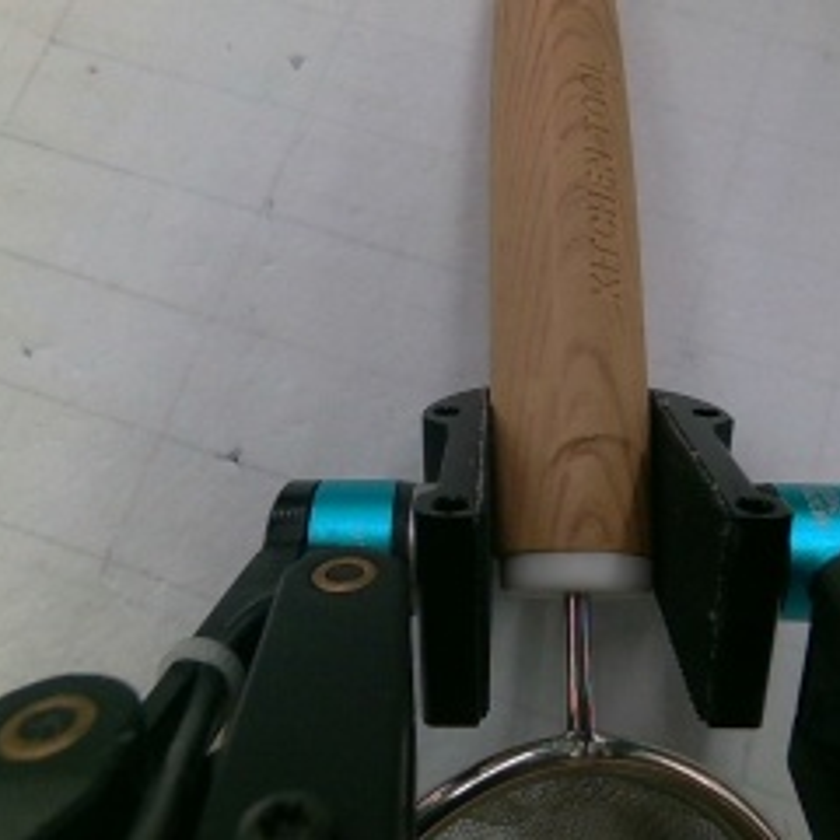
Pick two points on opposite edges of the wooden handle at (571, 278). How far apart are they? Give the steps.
Real span ≈ 1.8 cm
Edge pixels: (491, 278), (638, 278)
Span in pixels = 638 - 491 = 147 px
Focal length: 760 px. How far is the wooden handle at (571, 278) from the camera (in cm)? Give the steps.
Distance from the camera = focal length × real span / span in pixels = 760 × 1.8 / 147 = 9.3 cm
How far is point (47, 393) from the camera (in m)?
0.115
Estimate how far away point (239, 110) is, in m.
0.127
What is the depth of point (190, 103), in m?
0.127
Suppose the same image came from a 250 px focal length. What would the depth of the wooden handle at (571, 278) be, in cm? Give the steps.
Distance from the camera = focal length × real span / span in pixels = 250 × 1.8 / 147 = 3.1 cm
